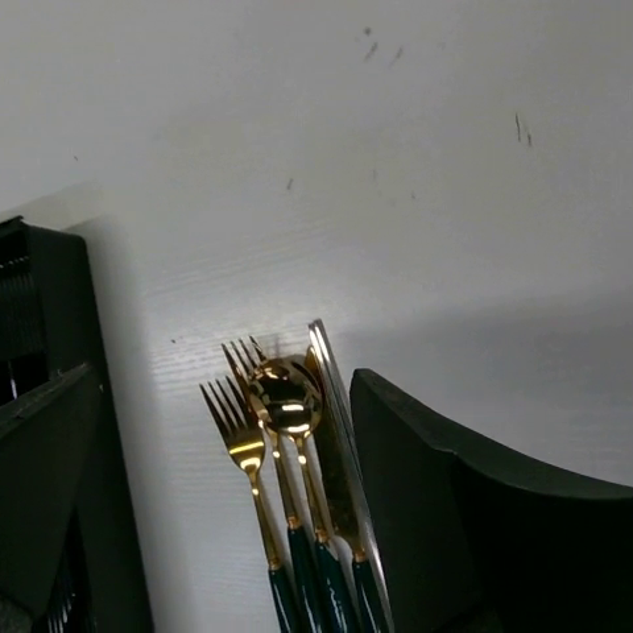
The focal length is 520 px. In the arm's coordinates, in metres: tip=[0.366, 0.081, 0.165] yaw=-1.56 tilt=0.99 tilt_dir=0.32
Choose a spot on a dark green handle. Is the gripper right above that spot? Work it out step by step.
Dark green handle: at (338, 596)
Where the gripper would land: (344, 360)
Offset right in the picture ≈ -0.003 m
Offset up in the picture ≈ -0.126 m
Picture right, in the arm's axes = (cos(yaw), sin(yaw)) = (cos(-1.56), sin(-1.56)) = (0.011, -1.000)
Picture up, in the arm's axes = (-sin(yaw), cos(yaw)) = (1.000, 0.011)
Move = offset right × picture right + offset up × picture up = -0.003 × (0.011, -1.000) + (-0.126) × (1.000, 0.011) = (-0.126, 0.002) m
Target = tip + move = (0.366, 0.081) + (-0.126, 0.002) = (0.240, 0.083) m
Length of the move = √((-0.126)² + 0.002²) = 0.126 m
Lined up (within 0.02 m)? 0.126 ≥ 0.02, so no
